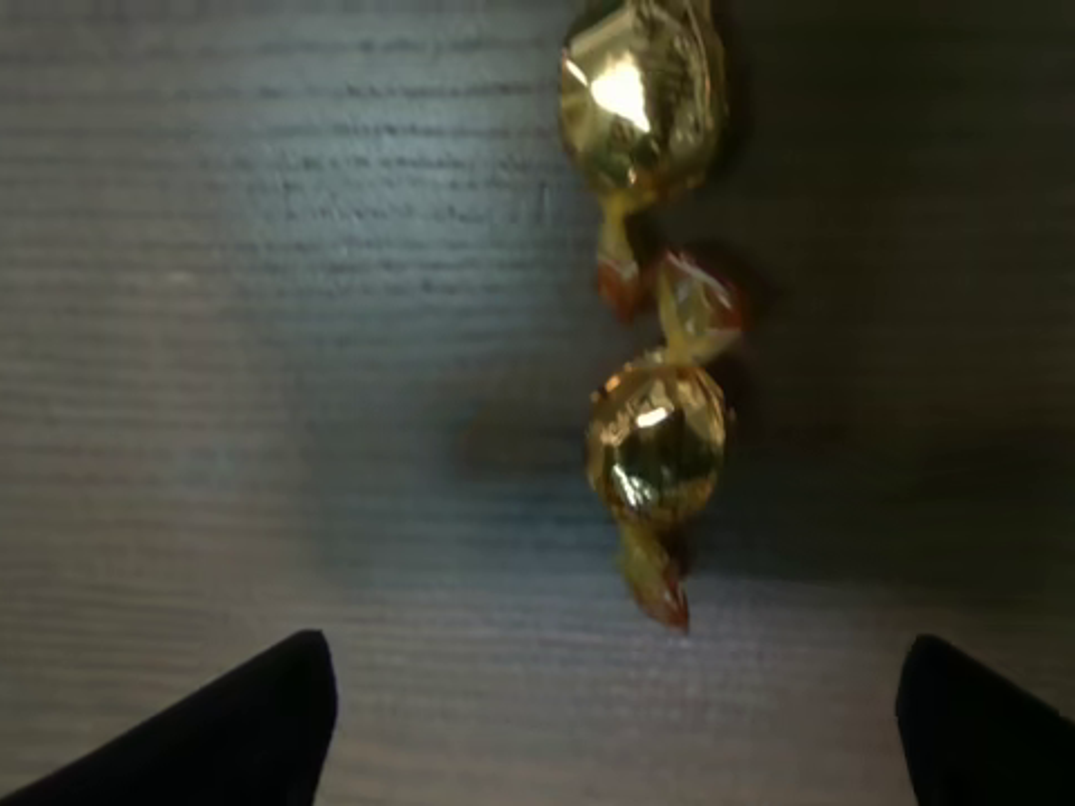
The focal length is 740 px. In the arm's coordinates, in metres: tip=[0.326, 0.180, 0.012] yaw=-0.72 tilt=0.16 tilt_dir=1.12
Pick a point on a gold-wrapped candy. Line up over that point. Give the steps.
Gold-wrapped candy: at (641, 59)
Spot straight below the gripper: (633, 564)
Error right in the image ≈ 0.000 m
Error up in the image ≈ 0.072 m
Image right, in the arm's axes = (cos(yaw), sin(yaw)) = (cos(-0.72), sin(-0.72)) = (0.752, -0.659)
Image up, in the arm's axes = (-sin(yaw), cos(yaw)) = (0.659, 0.752)
Move = error right * image right + error up * image up = 0.000 * (0.752, -0.659) + 0.072 * (0.659, 0.752) = (0.047, 0.054) m
New position = tip + move = (0.326, 0.180) + (0.047, 0.054) = (0.373, 0.234) m
Distance to move = sqrt(0.047^2 + 0.054^2) = 0.072 m
Already lined up (within 0.02 m)? 0.072 >= 0.02, so no
